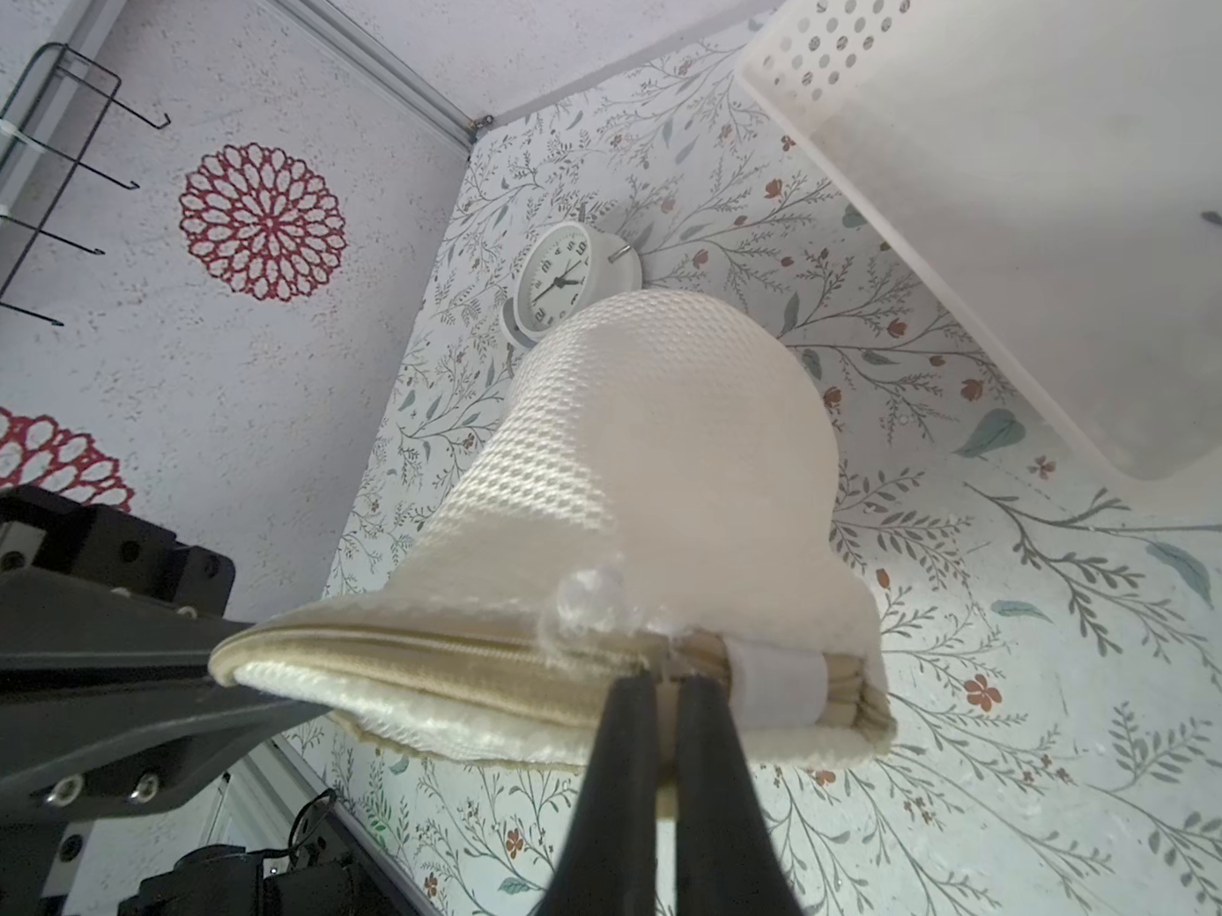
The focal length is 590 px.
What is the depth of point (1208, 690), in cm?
23.0
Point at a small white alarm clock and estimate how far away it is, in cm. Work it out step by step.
Pixel: (559, 287)
Edge pixels: (504, 306), (626, 241)
Apparent size = √((626 − 504)² + (306 − 241)²) = 138 px
Real size ≈ 13.0 cm
Distance = focal length × real size / apparent size = 590 × 13.0 / 138 = 55.6 cm
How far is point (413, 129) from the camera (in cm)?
83.5
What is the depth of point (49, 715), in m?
0.137
